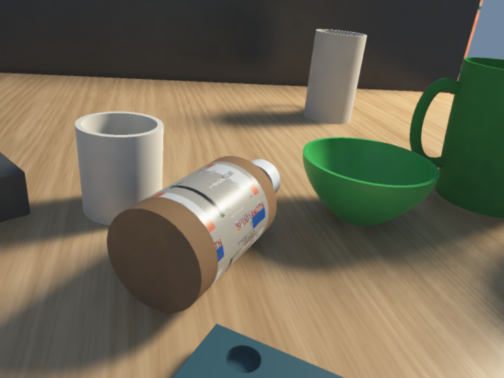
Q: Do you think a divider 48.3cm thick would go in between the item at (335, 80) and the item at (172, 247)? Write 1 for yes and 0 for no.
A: 0
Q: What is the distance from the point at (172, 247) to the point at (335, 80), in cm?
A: 41.4
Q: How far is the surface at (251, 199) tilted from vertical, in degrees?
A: 37
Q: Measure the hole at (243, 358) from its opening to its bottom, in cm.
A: 0.5
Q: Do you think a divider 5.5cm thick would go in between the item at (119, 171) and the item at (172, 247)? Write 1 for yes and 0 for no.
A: 0
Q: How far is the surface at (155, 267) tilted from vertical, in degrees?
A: 0
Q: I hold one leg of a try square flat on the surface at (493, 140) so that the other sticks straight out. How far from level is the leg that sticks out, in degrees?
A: 4
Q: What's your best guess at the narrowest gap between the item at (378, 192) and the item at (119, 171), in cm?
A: 10.2
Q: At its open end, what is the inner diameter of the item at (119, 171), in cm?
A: 4.9
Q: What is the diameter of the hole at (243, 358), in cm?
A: 1.5
